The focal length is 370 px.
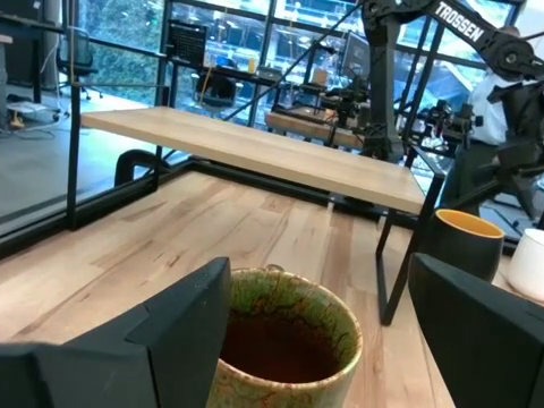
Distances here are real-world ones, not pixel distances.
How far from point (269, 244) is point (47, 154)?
308.7cm

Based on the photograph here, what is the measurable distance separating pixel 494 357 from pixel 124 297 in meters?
0.364

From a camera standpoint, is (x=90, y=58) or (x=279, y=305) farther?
(x=90, y=58)

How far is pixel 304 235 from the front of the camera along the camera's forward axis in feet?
1.977

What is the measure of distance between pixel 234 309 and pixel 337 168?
0.806 ft

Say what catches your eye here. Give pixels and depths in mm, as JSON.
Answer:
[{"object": "olive mug", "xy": [281, 339], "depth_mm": 252}]

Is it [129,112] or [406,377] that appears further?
[129,112]

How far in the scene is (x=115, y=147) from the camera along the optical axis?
3498mm

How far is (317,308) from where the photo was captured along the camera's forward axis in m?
0.238

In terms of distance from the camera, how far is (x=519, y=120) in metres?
0.554

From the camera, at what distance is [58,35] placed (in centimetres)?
355.0

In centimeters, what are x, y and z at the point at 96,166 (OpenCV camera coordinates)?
(-138.7, -30.0, 295.4)

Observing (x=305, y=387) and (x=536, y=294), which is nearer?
(x=305, y=387)

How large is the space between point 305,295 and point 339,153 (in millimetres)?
331

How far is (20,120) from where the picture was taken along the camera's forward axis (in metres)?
3.383

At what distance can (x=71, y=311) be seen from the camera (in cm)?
33.8

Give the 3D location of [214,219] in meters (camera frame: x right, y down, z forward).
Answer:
(-0.091, 0.025, 0.590)

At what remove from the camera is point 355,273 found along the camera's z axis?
1.681 feet
